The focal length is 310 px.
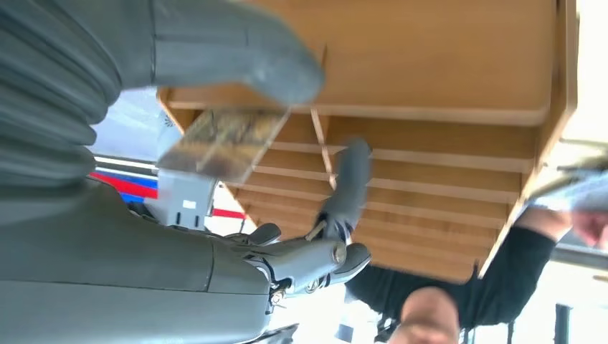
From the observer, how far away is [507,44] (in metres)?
0.124

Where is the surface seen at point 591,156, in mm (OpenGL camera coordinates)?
(269, 18, -286)

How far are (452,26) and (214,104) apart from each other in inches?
4.88

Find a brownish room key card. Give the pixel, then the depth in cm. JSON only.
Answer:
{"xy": [223, 143], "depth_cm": 15.5}

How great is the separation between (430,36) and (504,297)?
2.453ft

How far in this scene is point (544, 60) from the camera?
0.118 metres

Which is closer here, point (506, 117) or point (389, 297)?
point (506, 117)

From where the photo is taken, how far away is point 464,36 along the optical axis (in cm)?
13.1

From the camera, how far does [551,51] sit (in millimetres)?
118

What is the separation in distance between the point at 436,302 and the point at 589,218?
1.119ft

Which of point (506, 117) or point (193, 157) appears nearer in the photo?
point (506, 117)

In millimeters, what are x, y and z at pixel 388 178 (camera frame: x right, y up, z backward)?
(48, -2, -175)

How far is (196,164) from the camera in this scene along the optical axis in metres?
0.148

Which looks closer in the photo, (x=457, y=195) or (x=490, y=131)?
(x=490, y=131)

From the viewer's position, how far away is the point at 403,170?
0.173m

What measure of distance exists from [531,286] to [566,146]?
0.536 meters

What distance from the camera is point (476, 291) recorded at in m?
0.697

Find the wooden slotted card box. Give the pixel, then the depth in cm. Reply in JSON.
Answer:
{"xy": [430, 180], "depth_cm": 16.6}

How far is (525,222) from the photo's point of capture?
0.697m
